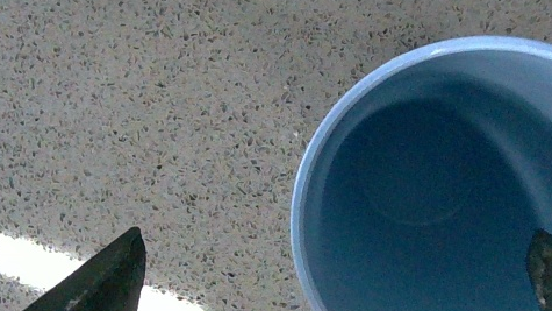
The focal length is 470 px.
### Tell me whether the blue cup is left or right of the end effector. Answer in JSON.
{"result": "right"}

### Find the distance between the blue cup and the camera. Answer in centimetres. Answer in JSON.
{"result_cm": 18.8}

